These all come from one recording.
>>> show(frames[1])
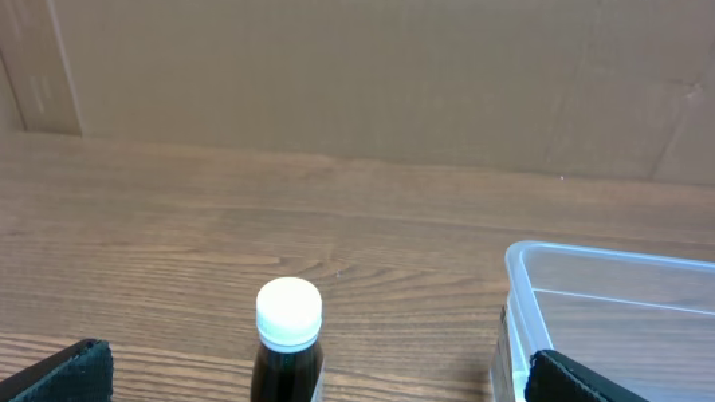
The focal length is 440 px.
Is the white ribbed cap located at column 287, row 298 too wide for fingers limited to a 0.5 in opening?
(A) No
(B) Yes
(B)
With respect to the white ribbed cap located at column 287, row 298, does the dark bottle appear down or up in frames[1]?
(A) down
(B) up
(A)
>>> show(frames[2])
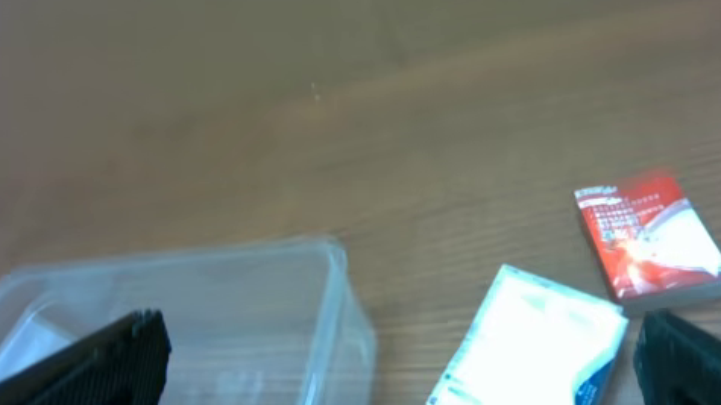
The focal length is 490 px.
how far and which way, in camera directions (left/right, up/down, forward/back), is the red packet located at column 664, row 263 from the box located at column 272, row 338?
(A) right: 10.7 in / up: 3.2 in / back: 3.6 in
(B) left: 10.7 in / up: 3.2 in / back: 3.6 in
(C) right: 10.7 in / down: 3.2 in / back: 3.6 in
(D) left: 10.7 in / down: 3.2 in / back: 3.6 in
(A)
